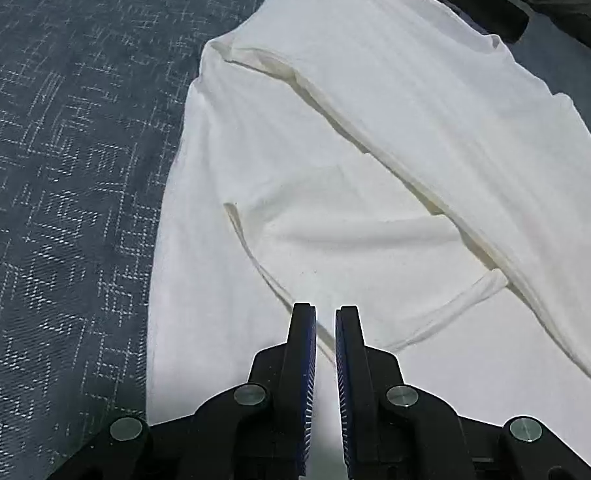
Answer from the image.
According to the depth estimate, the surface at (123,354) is 14.0 cm from the camera.
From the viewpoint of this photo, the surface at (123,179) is 17.2 cm away.
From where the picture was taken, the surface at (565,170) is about 34.9 cm away.
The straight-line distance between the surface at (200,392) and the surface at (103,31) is 20.9 cm.
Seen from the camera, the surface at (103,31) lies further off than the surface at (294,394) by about 12.2 cm.
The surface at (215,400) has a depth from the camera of 7.9 cm.
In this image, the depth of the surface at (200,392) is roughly 14.4 cm.
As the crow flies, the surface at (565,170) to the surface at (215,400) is 41.4 cm.
